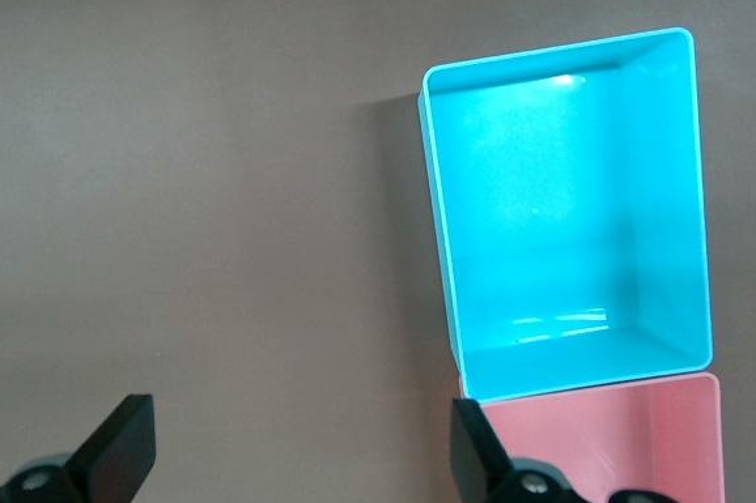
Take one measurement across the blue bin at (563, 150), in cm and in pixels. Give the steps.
Real size ≈ 31.5 cm
Edge pixels: (552, 49), (597, 383)
Apparent size = sqrt((597 - 552)^2 + (383 - 49)^2) = 337 px
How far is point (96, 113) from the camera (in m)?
0.547
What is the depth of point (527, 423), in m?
0.588
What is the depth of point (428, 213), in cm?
55.9
